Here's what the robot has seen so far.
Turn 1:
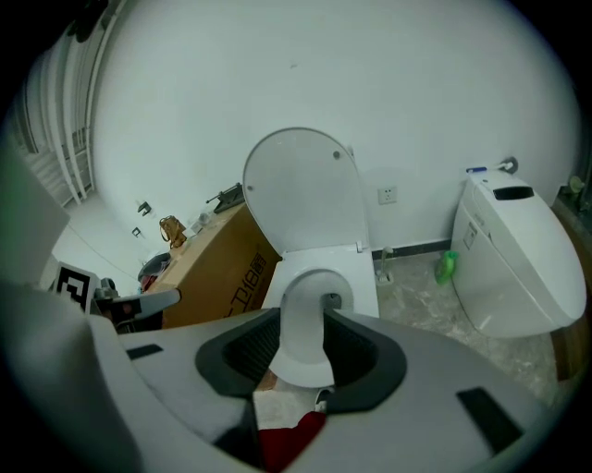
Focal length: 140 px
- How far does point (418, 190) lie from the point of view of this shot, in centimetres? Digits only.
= 48.6
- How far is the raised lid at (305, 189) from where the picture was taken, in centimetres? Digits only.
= 37.9
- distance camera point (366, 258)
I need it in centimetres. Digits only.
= 40.7
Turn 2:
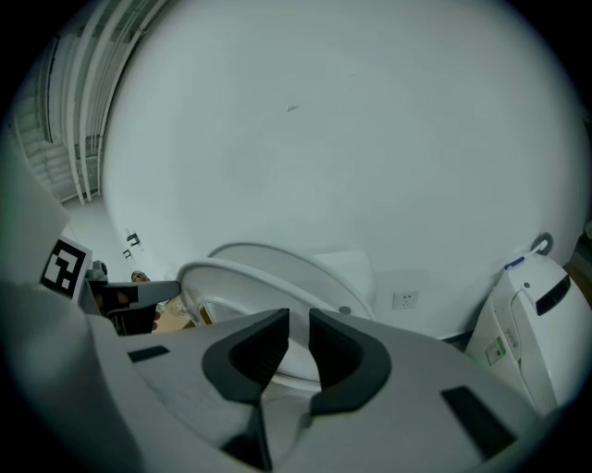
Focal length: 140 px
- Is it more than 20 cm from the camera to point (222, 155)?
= Yes
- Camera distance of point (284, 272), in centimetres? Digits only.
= 16.2
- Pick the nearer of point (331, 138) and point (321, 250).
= point (331, 138)
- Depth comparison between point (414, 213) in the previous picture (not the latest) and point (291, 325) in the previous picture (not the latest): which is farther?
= point (414, 213) in the previous picture (not the latest)
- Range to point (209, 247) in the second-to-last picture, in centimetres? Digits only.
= 41.1
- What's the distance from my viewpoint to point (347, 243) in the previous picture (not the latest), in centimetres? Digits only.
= 45.5
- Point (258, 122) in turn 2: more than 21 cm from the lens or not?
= Yes
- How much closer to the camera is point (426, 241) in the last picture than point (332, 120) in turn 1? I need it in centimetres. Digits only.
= 11.8
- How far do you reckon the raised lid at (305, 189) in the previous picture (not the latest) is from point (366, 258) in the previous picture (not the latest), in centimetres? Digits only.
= 27.5
